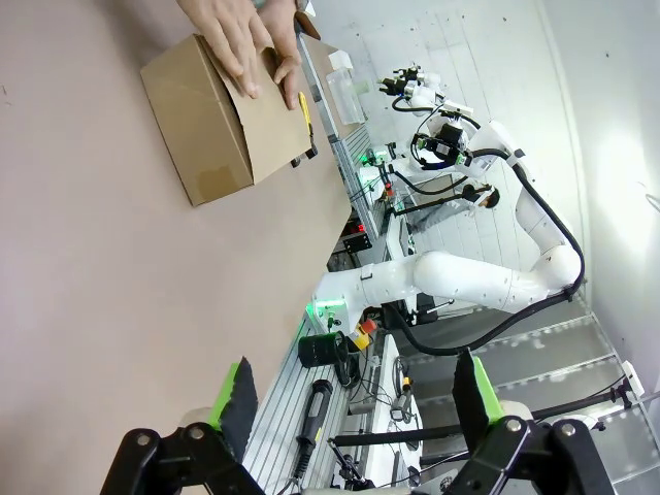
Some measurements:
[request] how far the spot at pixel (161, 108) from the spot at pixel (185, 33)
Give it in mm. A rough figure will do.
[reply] They're about 178 mm apart.
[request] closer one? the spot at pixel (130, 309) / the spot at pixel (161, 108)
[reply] The spot at pixel (130, 309) is nearer the lens.
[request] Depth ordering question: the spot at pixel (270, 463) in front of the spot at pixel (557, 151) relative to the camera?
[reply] yes
